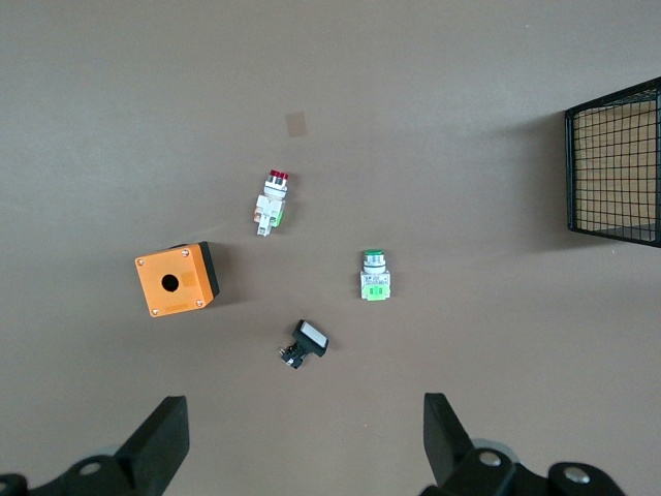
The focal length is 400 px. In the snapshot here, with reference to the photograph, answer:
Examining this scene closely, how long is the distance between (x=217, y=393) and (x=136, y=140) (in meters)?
0.368

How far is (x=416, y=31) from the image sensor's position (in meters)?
0.493

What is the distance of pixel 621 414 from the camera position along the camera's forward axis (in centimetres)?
57.8

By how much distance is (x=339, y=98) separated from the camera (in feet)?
1.667

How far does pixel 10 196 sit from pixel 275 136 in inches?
14.50

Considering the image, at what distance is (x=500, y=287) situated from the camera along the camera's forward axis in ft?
1.798

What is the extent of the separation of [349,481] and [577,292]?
43.1 cm

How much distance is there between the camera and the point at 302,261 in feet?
1.789

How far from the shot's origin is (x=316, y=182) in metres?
0.527

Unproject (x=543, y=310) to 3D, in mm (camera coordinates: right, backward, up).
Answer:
(292, -553, -81)

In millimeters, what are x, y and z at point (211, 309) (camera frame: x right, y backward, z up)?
(-171, -559, -80)

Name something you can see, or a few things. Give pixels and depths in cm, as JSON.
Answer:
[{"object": "buttons", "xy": [375, 278], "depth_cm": 52.0}]

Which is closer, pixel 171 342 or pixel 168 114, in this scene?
pixel 168 114

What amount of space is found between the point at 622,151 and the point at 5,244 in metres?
0.825

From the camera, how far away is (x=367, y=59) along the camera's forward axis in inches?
19.66

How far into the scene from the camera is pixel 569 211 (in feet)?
1.724

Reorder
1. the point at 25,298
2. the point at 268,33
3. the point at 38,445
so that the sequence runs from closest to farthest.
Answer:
the point at 268,33
the point at 25,298
the point at 38,445

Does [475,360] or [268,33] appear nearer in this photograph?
[268,33]
